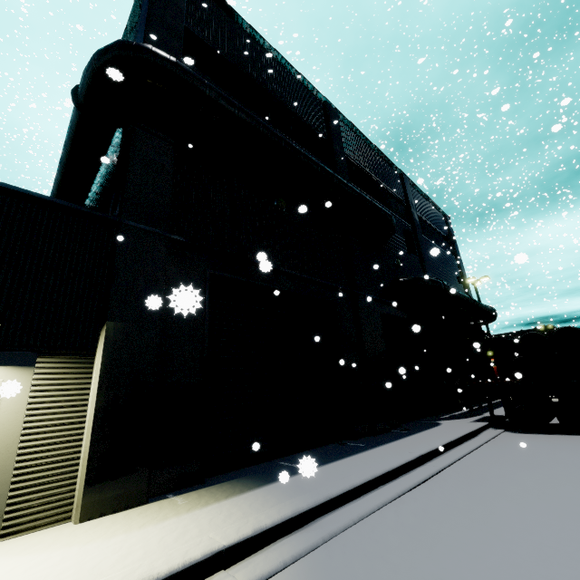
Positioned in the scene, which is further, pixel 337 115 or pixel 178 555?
pixel 337 115

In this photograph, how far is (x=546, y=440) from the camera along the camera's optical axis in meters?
8.11

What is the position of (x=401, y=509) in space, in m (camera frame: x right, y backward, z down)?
(1.67, -4.37, 3.31)

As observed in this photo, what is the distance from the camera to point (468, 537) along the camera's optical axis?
3.45m

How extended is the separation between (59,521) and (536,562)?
5860mm

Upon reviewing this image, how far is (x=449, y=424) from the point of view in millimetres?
10516

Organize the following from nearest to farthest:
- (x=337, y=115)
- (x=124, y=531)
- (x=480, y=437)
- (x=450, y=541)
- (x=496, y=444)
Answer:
(x=450, y=541), (x=124, y=531), (x=496, y=444), (x=480, y=437), (x=337, y=115)

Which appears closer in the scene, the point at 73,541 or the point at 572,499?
the point at 73,541

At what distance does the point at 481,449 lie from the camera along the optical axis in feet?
25.1

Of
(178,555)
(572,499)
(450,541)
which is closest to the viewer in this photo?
(178,555)

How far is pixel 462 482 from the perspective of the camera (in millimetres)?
5363

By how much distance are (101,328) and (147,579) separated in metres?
3.61

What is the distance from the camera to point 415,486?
17.3ft

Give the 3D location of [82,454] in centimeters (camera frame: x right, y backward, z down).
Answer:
(-311, -436, 247)

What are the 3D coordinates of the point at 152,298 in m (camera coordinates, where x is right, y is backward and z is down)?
(-1.22, -2.57, 0.08)

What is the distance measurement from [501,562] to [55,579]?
439cm

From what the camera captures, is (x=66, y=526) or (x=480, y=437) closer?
(x=66, y=526)

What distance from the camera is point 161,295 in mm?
5801

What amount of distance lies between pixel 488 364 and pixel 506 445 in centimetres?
1535

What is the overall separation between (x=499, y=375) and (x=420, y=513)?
52.1 feet

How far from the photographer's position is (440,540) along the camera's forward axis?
343 cm

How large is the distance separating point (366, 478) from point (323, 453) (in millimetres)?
2521

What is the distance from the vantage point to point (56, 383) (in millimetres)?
4484
